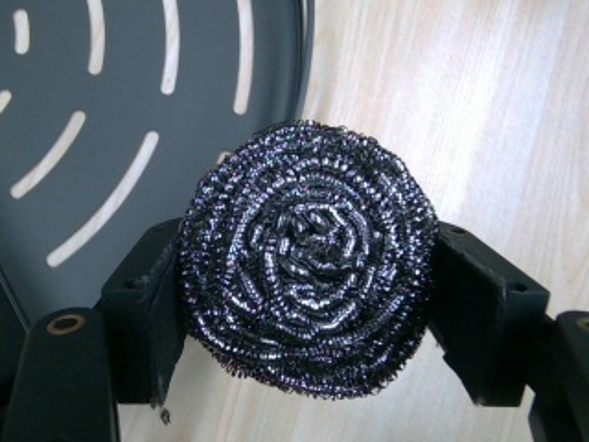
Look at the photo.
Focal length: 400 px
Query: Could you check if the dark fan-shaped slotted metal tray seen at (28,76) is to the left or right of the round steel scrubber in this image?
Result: Left
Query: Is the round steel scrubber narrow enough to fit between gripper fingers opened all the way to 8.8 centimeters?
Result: Yes
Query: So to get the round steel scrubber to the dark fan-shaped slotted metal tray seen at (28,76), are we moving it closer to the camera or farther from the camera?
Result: Farther
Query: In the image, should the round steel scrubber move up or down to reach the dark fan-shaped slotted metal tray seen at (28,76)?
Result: Up
